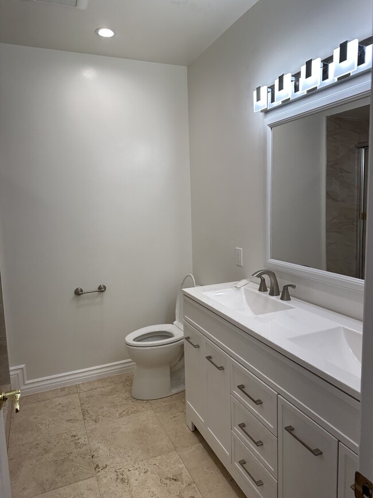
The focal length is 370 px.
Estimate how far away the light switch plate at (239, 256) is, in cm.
243.8
